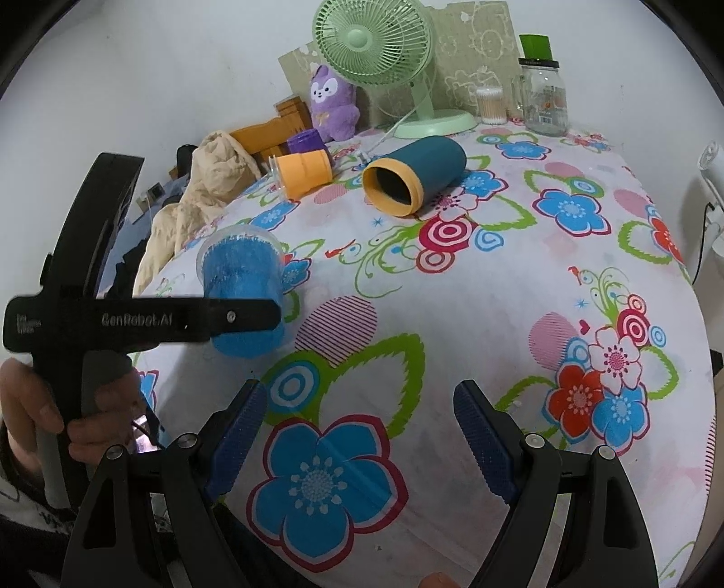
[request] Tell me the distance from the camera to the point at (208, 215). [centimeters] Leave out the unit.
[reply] 70.5
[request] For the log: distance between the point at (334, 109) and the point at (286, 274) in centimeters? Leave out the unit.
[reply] 49.8
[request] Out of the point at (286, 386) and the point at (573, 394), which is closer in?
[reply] point at (573, 394)
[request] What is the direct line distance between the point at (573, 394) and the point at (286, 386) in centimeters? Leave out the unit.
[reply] 17.1
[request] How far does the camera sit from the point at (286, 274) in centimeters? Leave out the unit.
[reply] 25.6
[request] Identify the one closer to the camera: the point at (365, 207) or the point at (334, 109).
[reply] point at (365, 207)
